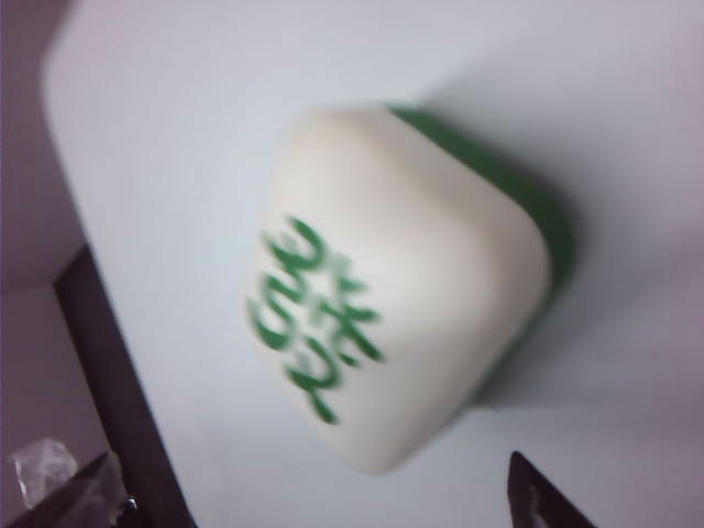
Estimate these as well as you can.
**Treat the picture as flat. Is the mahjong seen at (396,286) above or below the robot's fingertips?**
above

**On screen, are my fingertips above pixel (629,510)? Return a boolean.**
true

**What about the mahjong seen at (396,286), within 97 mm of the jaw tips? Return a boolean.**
true

